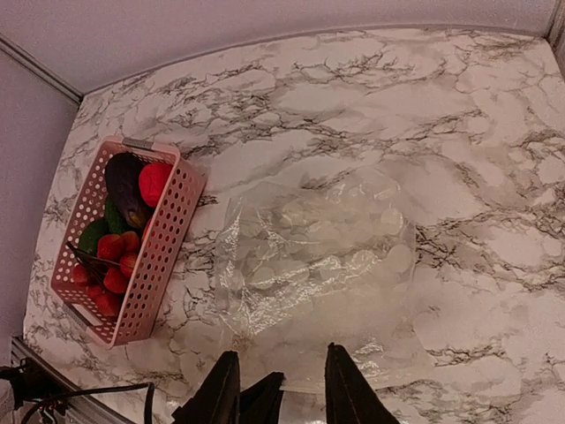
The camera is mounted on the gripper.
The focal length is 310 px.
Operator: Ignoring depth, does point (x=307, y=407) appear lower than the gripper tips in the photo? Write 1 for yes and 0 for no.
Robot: 1
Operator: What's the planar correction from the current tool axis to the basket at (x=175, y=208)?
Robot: 137 millimetres left, 88 millimetres down
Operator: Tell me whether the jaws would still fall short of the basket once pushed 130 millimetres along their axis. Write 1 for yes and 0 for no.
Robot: 1
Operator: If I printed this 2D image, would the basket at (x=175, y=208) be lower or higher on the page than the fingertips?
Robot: higher
